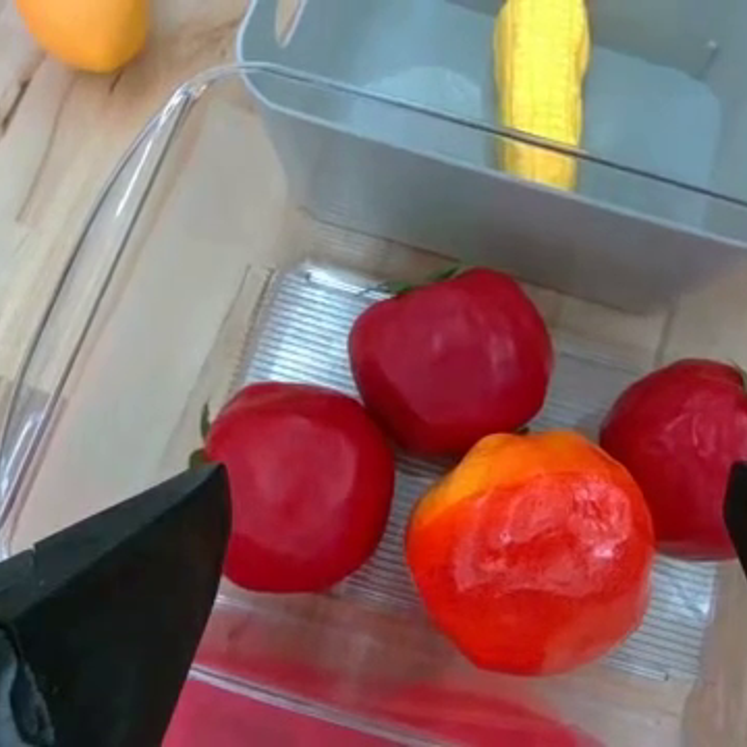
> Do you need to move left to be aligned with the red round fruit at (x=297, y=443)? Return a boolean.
true
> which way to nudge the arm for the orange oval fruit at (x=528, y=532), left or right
To line up with the orange oval fruit at (x=528, y=532), the gripper must shift right.
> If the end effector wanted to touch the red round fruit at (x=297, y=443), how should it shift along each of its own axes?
Measured from the fingertips in the gripper's frame, the red round fruit at (x=297, y=443) lies 4.6cm to the left, 3.0cm down and 8.4cm forward.
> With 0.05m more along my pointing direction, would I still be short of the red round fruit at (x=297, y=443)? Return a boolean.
true
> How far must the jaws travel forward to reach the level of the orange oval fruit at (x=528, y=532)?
Looking down the gripper's axis, the fingertips are behind the orange oval fruit at (x=528, y=532) by 6.2cm.
